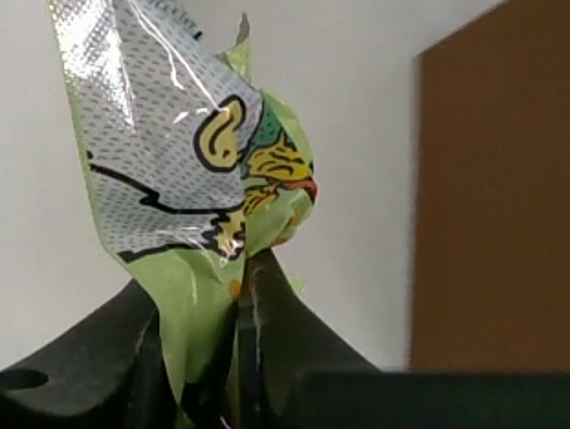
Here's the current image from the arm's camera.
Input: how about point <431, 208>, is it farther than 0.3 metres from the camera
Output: Yes
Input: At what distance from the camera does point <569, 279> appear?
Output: 32.4 centimetres
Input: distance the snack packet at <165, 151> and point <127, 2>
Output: 2.3 centimetres
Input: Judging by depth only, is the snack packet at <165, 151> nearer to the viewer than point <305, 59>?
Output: Yes
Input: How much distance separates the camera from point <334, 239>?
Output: 40.1 centimetres
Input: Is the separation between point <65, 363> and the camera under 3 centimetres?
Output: No
